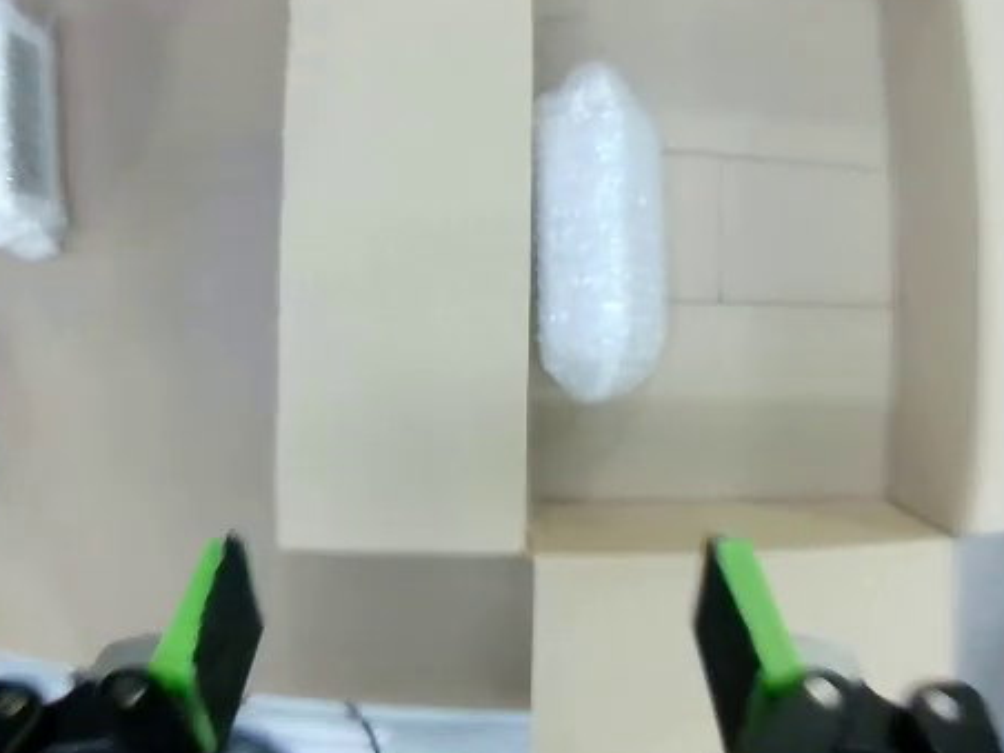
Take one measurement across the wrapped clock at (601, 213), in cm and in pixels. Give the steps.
True size ≈ 17.7 cm
Opposite edges: (601, 65), (601, 400)
Size in the image = 400 - 65 = 335 px
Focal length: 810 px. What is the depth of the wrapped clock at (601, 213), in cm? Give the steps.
Depth = focal length × true size / size in the image = 810 × 17.7 / 335 = 42.8 cm
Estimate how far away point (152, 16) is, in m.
0.503
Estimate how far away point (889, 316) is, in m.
0.470
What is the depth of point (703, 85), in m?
0.475
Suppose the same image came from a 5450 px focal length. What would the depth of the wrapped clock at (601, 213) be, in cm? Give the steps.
Depth = focal length × true size / size in the image = 5450 × 17.7 / 335 = 288.0 cm
